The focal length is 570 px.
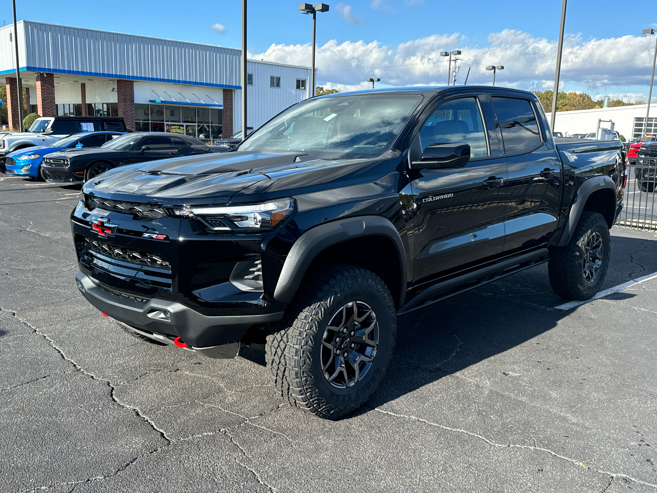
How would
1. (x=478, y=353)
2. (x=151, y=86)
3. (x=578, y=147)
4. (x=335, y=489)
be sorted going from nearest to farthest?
(x=335, y=489)
(x=478, y=353)
(x=578, y=147)
(x=151, y=86)

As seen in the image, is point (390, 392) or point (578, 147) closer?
point (390, 392)

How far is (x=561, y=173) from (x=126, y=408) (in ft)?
13.3

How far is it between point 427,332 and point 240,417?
6.63ft

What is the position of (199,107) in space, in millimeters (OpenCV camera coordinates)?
(-8735, -9374, 38250)

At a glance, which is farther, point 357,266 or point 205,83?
point 205,83

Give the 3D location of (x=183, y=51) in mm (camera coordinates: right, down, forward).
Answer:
(-9224, -12408, 35938)

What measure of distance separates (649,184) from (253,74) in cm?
3116

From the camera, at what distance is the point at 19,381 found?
3.68 metres

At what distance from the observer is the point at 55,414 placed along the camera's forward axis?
329 centimetres

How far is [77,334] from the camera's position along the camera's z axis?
179 inches

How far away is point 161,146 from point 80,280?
37.4 ft

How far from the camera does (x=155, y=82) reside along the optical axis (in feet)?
116

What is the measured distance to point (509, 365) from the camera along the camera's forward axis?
13.5 ft

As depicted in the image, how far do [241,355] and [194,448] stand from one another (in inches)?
51.5

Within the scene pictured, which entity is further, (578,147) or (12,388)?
(578,147)

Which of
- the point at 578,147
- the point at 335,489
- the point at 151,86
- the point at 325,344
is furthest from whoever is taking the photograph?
the point at 151,86

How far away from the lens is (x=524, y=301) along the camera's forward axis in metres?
5.75

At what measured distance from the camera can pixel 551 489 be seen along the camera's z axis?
8.80ft

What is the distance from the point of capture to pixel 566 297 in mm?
5691

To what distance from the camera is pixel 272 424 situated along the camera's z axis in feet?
10.6

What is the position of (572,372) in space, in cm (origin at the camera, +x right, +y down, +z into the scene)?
(174, 89, 403)

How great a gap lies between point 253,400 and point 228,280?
0.99 m
